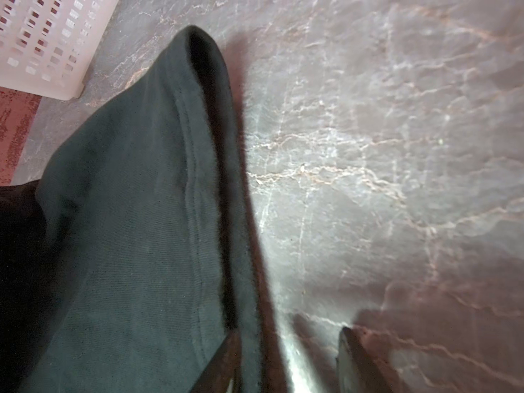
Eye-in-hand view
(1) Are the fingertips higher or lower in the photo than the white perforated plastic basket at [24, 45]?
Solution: The fingertips are lower in the photo.
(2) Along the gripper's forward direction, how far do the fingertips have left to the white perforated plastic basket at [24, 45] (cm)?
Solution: 22.6 cm more.
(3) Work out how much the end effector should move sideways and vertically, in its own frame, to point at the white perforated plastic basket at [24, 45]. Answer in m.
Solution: It's 0.260 m left and 0.116 m up in the gripper's frame.
